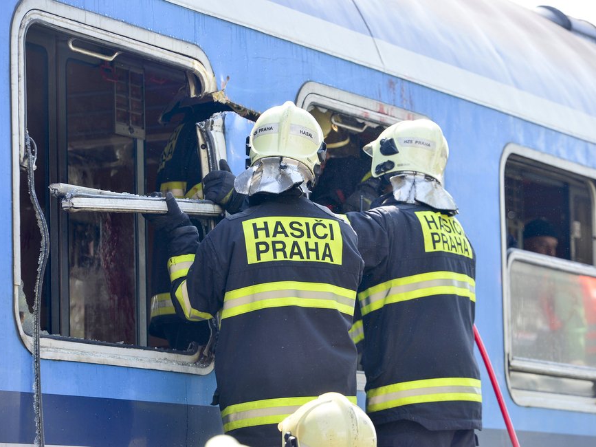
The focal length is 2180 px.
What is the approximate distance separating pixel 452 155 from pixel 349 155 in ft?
1.44

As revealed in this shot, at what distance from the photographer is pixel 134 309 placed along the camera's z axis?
27.5ft

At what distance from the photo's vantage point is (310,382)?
643 cm

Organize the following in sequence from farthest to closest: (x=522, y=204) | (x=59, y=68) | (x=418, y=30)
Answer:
1. (x=522, y=204)
2. (x=418, y=30)
3. (x=59, y=68)

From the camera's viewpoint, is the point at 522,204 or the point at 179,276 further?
the point at 522,204

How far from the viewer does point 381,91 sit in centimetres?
877

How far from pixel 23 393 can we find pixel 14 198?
54 cm

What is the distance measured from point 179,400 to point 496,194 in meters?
3.27

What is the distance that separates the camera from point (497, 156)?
981 centimetres

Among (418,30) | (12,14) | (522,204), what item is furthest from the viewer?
(522,204)

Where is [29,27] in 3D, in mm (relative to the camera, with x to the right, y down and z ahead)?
(-836, -610, 6801)

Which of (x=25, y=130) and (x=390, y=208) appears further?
(x=390, y=208)

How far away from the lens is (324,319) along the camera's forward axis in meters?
6.60

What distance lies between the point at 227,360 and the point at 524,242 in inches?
203

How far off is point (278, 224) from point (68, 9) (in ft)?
2.99

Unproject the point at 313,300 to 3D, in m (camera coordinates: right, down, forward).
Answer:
(0.05, 0.23, 6.56)

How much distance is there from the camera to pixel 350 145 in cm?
925

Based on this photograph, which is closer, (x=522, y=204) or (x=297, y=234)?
(x=297, y=234)

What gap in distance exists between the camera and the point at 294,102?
796 cm

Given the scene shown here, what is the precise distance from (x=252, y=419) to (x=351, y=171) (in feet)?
10.2

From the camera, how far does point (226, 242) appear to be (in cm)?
655

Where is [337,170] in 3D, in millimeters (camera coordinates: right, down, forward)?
(172, -230, 9407)

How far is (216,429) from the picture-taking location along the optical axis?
7.04m
